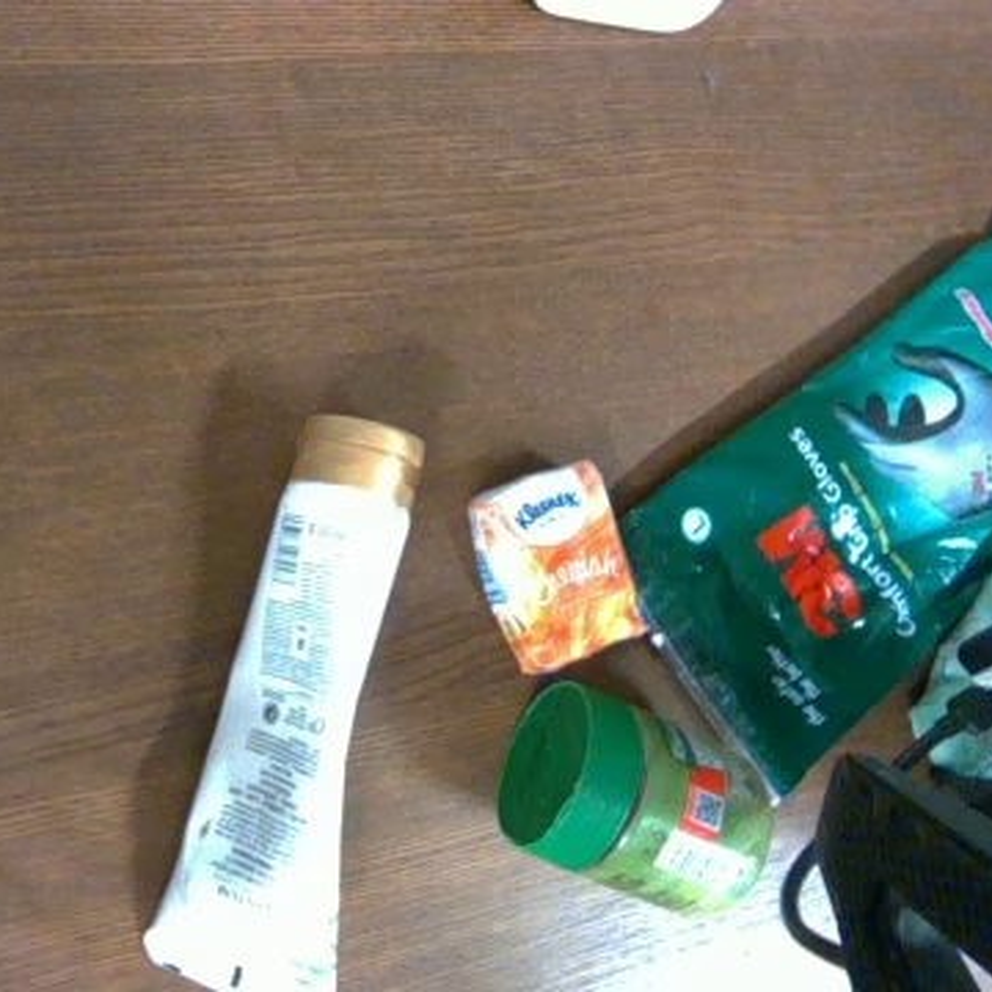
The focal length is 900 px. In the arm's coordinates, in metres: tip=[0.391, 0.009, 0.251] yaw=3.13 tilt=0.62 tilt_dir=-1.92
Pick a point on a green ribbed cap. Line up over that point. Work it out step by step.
Green ribbed cap: pixel (577, 761)
Where the gripper would land: (230, 664)
Error right in the image ≈ 0.119 m
Error up in the image ≈ -0.033 m
Image right, in the arm's axes = (cos(yaw), sin(yaw)) = (cos(3.13), sin(3.13)) = (-1.000, 0.012)
Image up, in the arm's axes = (-sin(yaw), cos(yaw)) = (-0.012, -1.000)
Move = error right × image right + error up × image up = 0.119 × (-1.000, 0.012) + (-0.033) × (-0.012, -1.000) = (-0.119, 0.034) m
Goal = tip + move = (0.391, 0.009) + (-0.119, 0.034) = (0.272, 0.043) m
Length of the move = √((-0.119)² + 0.034²) = 0.124 m
Lined up before moving (within 0.02 m)? 0.124 ≥ 0.02, so no
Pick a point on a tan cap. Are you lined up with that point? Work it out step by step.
Tan cap: pixel (356, 453)
Where the gripper would land: (230, 664)
Error right in the image ≈ 0.041 m
Error up in the image ≈ 0.076 m
Image right, in the arm's axes = (cos(yaw), sin(yaw)) = (cos(3.13), sin(3.13)) = (-1.000, 0.012)
Image up, in the arm's axes = (-sin(yaw), cos(yaw)) = (-0.012, -1.000)
Move = error right × image right + error up × image up = 0.041 × (-1.000, 0.012) + 0.076 × (-0.012, -1.000) = (-0.042, -0.076) m
Goal = tip + move = (0.391, 0.009) + (-0.042, -0.076) = (0.349, -0.067) m
Length of the move = √((-0.042)² + (-0.076)²) = 0.087 m
Lined up (within 0.02 m)? 0.087 ≥ 0.02, so no
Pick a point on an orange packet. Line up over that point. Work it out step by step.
Orange packet: pixel (558, 580)
Where the gripper would land: (230, 664)
Error right in the image ≈ 0.126 m
Error up in the image ≈ 0.032 m
Image right, in the arm's axes = (cos(yaw), sin(yaw)) = (cos(3.13), sin(3.13)) = (-1.000, 0.012)
Image up, in the arm's axes = (-sin(yaw), cos(yaw)) = (-0.012, -1.000)
Move = error right × image right + error up × image up = 0.126 × (-1.000, 0.012) + 0.032 × (-0.012, -1.000) = (-0.126, -0.030) m
Goal = tip + move = (0.391, 0.009) + (-0.126, -0.030) = (0.265, -0.021) m
Length of the move = √((-0.126)² + (-0.030)²) = 0.130 m
Lined up before moving (within 0.02 m)? 0.130 ≥ 0.02, so no
